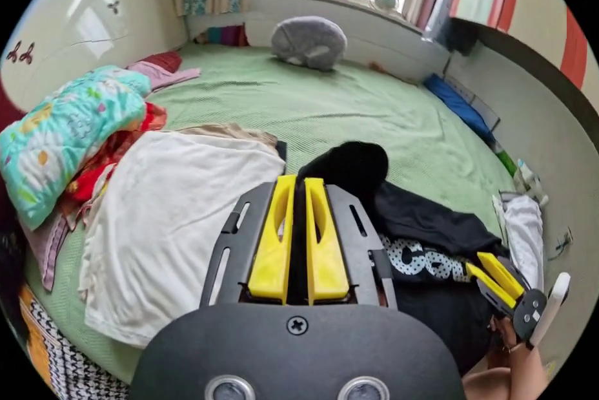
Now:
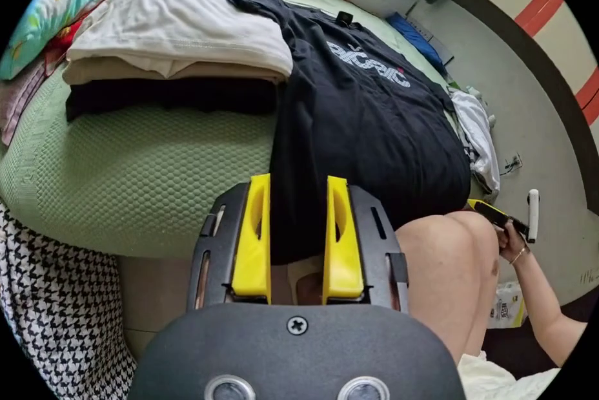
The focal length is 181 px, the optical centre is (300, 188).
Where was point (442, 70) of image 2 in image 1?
[489, 138]
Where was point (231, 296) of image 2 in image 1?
on the gripper
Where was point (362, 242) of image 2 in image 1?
moved
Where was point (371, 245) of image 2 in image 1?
moved
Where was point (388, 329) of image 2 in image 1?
on the gripper
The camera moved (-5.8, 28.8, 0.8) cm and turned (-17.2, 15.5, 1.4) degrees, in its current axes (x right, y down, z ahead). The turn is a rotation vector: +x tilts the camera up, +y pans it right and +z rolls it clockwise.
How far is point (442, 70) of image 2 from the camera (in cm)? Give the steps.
In image 1: (489, 138)
Lens distortion: too large to triangulate
Estimated depth: about 98.6 cm
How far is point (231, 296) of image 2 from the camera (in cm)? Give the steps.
In image 1: it moves with the camera, so can't triangulate
Estimated depth: about 6.0 cm
